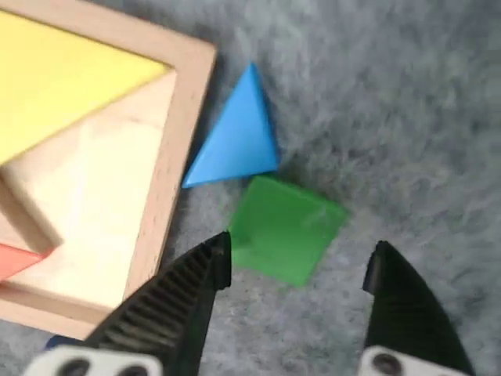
The straight-line distance between the green square near (286, 229) and the blue triangle near (235, 145) is 35 mm.
The green square measures 34 mm across.
